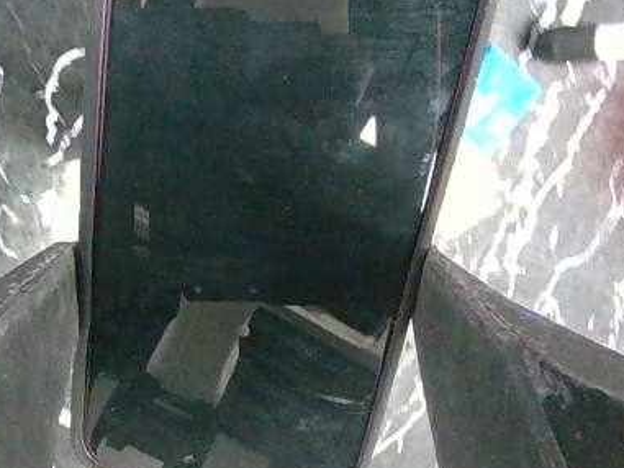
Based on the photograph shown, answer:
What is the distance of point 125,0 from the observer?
110 mm

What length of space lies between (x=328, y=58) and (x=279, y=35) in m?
0.010

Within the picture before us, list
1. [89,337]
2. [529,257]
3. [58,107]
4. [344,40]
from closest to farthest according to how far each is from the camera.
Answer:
1. [344,40]
2. [89,337]
3. [58,107]
4. [529,257]

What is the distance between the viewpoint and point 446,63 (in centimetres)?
12.0

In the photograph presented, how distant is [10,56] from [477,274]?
0.252 meters

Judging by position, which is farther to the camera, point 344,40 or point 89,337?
point 89,337

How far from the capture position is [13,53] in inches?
9.30

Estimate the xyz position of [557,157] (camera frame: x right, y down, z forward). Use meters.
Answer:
(0.128, -0.040, 0.343)

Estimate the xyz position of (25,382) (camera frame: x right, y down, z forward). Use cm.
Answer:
(-4.7, 2.5, 10.4)

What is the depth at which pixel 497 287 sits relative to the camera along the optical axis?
361mm

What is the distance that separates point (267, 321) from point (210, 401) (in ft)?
0.083

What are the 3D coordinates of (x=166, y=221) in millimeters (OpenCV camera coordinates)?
(-30, -3, 130)

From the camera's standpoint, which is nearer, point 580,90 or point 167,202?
point 167,202

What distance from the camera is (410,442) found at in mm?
380

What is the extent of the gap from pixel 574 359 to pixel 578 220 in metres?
0.298

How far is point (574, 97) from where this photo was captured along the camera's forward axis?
33.3 centimetres

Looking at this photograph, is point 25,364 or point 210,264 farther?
point 210,264

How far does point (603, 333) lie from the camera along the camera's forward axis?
1.315 feet

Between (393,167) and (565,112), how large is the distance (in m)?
0.240

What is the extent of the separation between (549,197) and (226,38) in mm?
275

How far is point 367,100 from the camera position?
123 mm

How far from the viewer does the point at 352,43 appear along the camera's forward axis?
0.117 m

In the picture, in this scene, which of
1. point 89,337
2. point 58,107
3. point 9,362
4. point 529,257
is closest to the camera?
point 9,362
